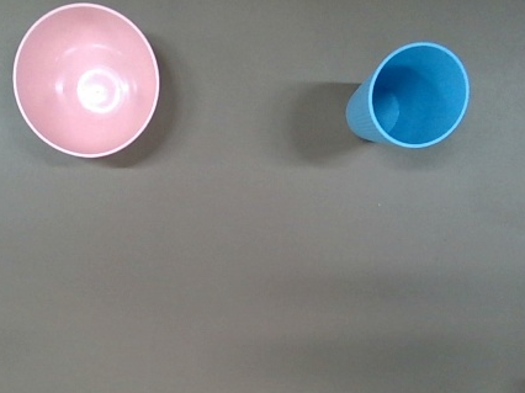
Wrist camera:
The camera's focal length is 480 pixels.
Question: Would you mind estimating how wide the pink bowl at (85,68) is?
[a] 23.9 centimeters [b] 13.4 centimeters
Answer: b

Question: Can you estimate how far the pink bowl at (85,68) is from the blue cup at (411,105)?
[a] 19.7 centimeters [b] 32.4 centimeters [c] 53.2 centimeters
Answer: b

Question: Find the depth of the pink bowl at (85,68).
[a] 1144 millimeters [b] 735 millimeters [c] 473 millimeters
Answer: c

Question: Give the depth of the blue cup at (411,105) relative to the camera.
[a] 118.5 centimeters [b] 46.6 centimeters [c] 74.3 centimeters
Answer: b

